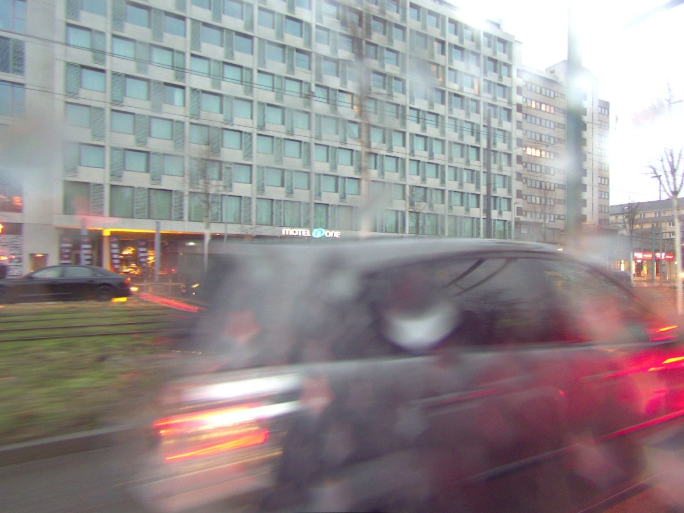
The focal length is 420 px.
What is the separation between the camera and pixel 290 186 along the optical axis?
3998 cm

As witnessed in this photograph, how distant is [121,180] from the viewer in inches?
1304

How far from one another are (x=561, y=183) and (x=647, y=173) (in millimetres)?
5115

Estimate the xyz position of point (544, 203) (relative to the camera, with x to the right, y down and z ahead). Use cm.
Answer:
(1246, -311, 2565)

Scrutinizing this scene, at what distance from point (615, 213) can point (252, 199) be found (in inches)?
1159

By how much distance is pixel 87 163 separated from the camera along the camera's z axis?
31952 millimetres

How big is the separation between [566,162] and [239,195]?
32.4 m

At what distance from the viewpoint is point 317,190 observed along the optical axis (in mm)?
41338

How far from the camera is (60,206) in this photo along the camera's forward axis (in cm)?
3106

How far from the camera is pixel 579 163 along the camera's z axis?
8714mm

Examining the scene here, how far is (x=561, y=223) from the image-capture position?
877 cm

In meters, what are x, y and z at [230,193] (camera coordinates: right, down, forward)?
(-9.83, -5.40, 37.47)

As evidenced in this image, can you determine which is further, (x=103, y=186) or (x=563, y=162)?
(x=103, y=186)

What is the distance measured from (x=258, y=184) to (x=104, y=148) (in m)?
12.3

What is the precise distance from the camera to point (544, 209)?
25.6 m

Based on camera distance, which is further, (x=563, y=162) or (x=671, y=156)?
(x=671, y=156)

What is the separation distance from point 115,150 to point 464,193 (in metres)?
37.1

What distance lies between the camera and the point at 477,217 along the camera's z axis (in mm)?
51964

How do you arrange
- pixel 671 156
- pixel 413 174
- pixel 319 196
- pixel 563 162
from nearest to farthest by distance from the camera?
pixel 563 162
pixel 671 156
pixel 319 196
pixel 413 174

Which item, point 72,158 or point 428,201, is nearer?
point 72,158

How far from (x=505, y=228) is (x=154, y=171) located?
41.9 metres

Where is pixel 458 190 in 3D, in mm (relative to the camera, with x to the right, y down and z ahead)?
(14222, -7629, 50897)

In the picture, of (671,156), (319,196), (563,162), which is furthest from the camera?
(319,196)
